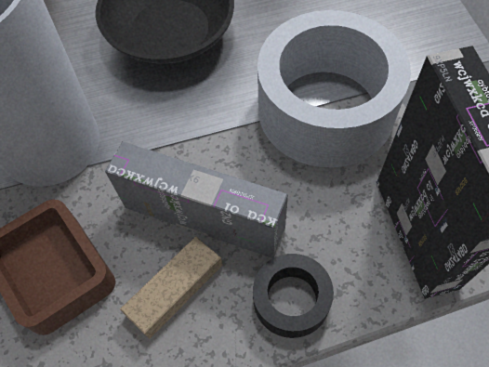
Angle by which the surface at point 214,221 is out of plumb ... 0°
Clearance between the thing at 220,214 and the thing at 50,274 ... 0.03 metres
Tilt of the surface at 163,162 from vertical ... 90°
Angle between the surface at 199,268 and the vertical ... 89°
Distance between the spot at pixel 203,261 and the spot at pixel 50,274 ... 0.10 metres
